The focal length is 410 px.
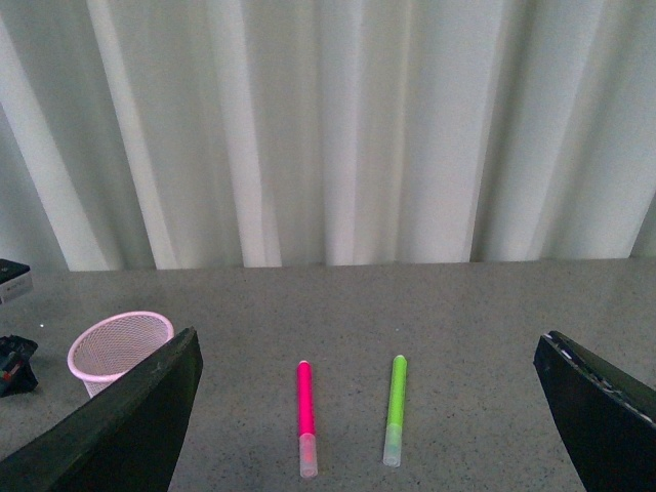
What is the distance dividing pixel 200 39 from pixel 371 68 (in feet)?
0.76

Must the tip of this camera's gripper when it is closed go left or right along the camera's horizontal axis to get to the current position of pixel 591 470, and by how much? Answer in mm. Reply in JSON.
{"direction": "right", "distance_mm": 45}

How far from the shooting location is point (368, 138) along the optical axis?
22.67 inches

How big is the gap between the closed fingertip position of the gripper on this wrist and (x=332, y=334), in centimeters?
43.8

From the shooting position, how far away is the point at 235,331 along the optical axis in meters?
0.54

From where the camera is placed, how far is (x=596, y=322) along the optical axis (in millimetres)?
548

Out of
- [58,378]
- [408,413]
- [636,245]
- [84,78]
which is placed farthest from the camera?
[636,245]

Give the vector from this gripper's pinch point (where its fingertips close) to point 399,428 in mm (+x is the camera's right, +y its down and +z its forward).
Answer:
(61, 151, 296)

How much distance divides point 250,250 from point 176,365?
0.59m

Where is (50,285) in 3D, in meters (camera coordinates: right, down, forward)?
(-0.435, 0.054, 0.634)

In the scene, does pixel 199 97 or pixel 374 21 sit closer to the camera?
pixel 374 21

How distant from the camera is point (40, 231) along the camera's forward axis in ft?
2.20

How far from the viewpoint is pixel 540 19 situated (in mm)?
521

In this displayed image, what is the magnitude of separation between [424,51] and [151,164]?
40.2cm

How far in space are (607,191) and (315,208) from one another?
46.6 cm

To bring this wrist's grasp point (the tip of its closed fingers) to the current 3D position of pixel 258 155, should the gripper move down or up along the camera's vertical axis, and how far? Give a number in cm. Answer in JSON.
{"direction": "up", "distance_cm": 15.5}

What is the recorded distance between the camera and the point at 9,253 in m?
0.66

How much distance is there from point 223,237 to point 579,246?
0.62m

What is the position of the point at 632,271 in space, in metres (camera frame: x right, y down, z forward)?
(0.493, 0.032, 0.653)

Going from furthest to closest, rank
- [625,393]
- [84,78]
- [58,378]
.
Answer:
[84,78], [58,378], [625,393]

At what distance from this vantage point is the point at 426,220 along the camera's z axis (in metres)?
0.66

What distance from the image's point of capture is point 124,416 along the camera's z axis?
0.228 feet

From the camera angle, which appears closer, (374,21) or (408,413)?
(408,413)

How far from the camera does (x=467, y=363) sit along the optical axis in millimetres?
483

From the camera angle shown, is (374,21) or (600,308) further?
(600,308)

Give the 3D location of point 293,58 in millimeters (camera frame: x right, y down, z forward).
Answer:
(-47, -260, 550)

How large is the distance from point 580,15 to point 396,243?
40.0cm
